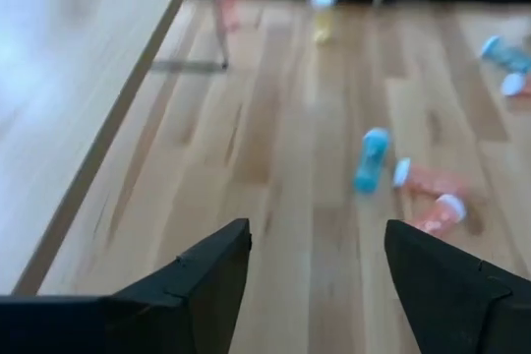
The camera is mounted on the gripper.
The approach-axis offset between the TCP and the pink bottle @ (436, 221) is 17 centimetres.
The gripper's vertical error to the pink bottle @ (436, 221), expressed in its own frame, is 8 centimetres down.
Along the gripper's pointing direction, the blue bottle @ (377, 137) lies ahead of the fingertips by 22 centimetres.
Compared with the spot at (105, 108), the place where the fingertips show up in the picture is lower.
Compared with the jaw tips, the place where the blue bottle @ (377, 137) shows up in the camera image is higher.
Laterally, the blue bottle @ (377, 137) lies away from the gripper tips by 7 centimetres right.
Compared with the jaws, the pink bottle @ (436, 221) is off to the right.
